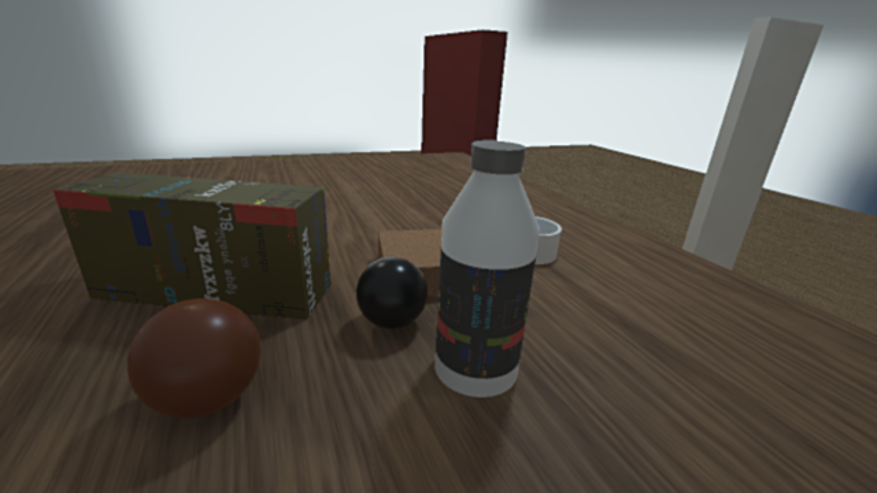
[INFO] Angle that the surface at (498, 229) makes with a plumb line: 28°
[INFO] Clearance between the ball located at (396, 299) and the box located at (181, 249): 1.6 inches
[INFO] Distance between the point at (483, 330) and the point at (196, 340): 6.1 inches
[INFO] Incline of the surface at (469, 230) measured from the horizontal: 62°
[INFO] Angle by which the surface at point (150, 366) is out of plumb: 28°
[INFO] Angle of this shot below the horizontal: 24°
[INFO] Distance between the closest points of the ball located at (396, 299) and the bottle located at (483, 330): 1.0 inches
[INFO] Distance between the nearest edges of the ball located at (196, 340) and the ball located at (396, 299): 3.0 inches
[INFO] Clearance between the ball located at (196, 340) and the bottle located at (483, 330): 4.3 inches
